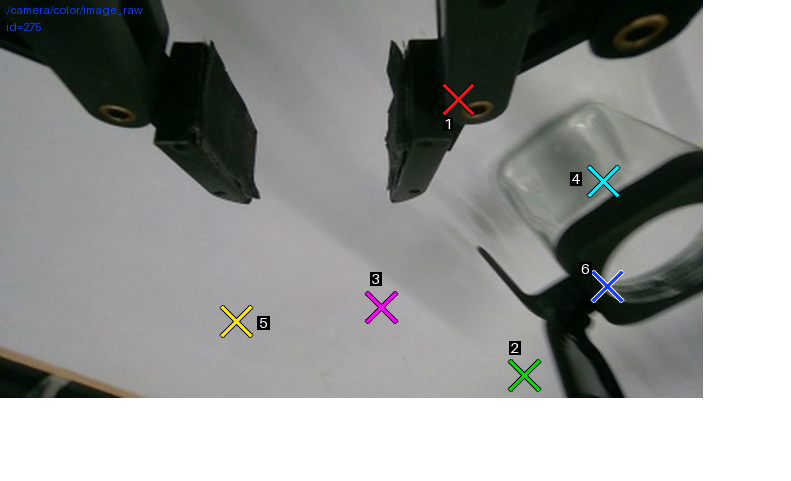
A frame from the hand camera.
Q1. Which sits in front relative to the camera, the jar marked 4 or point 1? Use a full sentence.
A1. Of the jar marked 4 and point 1, the camera is closer to point 1.

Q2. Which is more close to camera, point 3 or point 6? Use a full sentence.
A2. Comparing point 3 and point 6, the smaller distance from the camera belongs to point 6.

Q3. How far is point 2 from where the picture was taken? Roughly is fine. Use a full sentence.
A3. The z-distance from the camera to point 2 is 341 millimetres.

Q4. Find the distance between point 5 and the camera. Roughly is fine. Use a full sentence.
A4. The range from the camera to point 5 is 267 millimetres.

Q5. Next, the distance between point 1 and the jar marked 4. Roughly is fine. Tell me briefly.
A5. Straight-line distance, point 1 to the jar marked 4: 212 millimetres.

